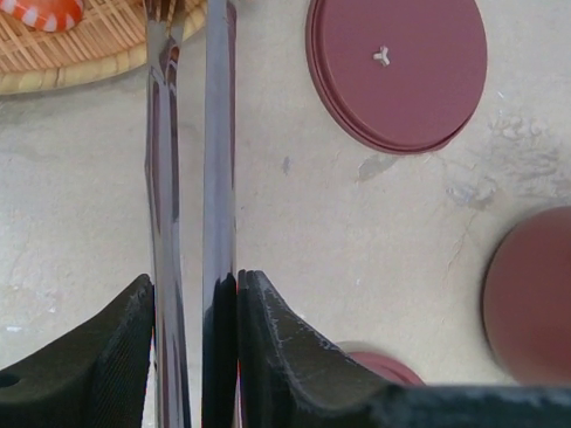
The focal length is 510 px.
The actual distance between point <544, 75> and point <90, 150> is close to thirty-five centimetres.
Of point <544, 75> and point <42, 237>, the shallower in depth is point <42, 237>.
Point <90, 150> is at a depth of twenty-six centimetres.
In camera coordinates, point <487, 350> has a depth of forty centimetres.
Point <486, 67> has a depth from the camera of thirty-seven centimetres.
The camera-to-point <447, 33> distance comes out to thirty-five centimetres.
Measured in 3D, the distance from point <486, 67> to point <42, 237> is thirty-two centimetres.
